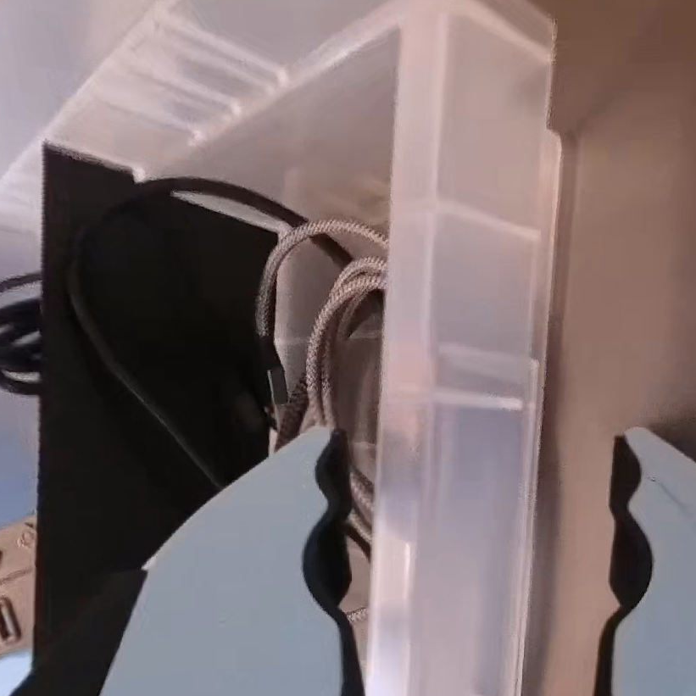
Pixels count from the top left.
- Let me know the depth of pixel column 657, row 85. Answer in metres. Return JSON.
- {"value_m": 0.144}
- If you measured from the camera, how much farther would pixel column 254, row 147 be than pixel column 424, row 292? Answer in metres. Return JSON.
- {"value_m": 0.078}
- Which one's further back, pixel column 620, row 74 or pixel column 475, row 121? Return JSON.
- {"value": "pixel column 620, row 74"}
